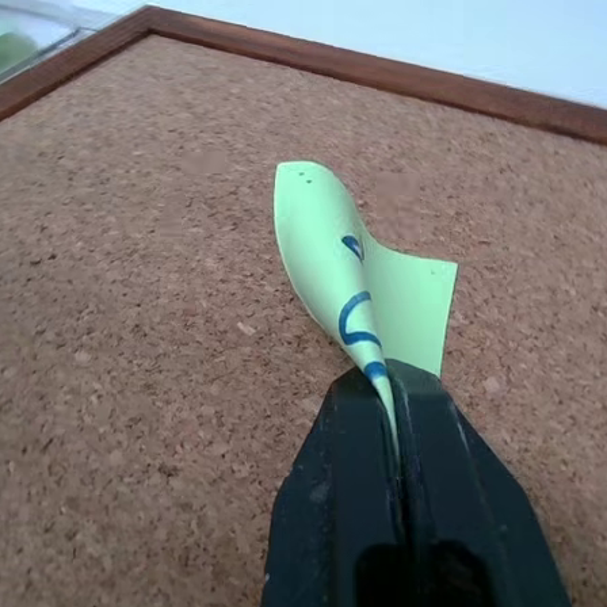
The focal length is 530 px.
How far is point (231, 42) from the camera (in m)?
0.206
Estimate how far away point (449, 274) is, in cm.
12.4
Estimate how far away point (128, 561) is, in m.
0.087
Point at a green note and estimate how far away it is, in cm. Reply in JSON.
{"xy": [362, 285], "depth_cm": 9.6}
